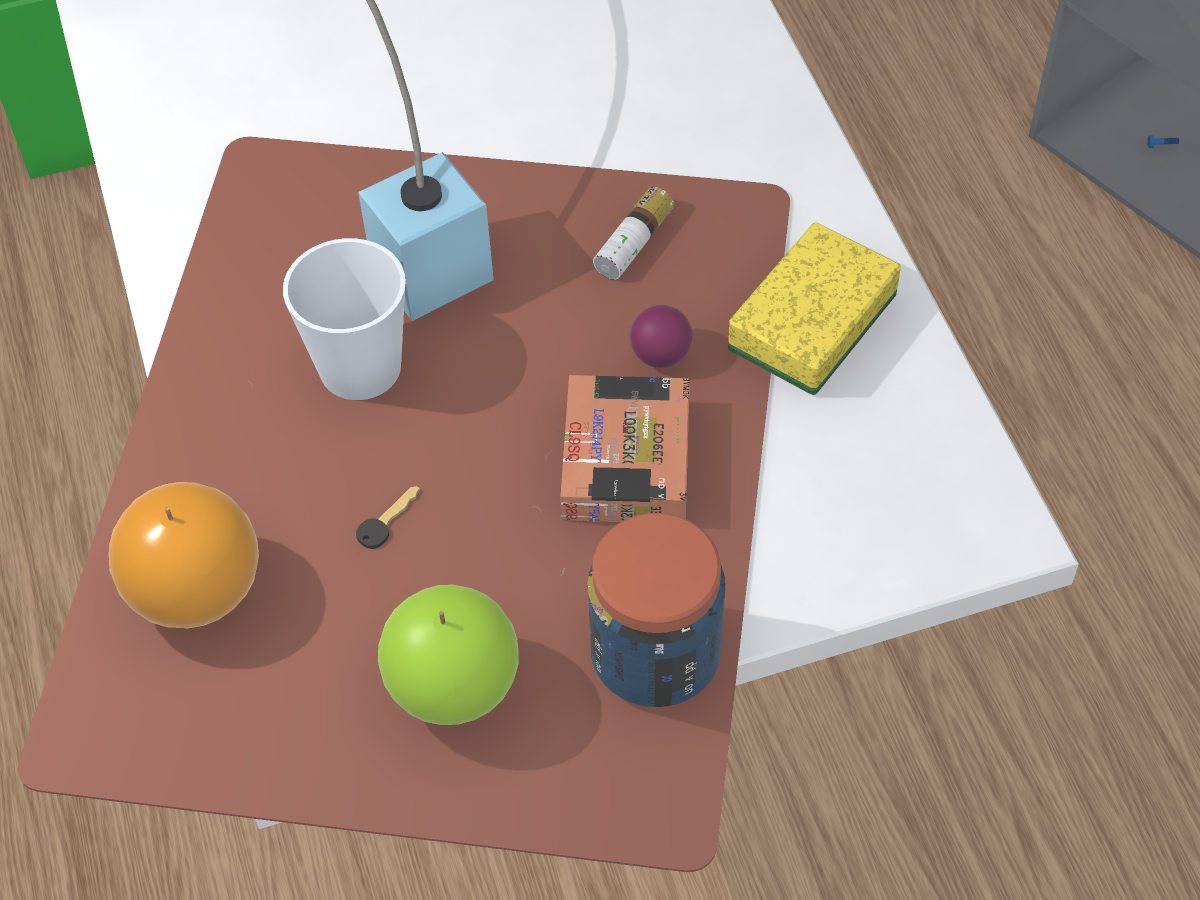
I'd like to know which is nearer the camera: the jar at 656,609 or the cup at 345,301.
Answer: jar
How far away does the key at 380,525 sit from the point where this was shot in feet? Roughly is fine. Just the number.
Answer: 4
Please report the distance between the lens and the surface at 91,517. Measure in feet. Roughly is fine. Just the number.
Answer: 7
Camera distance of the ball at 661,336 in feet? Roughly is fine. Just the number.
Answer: 4
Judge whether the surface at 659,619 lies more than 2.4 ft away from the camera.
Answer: yes
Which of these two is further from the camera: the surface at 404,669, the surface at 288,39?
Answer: surface at 288,39
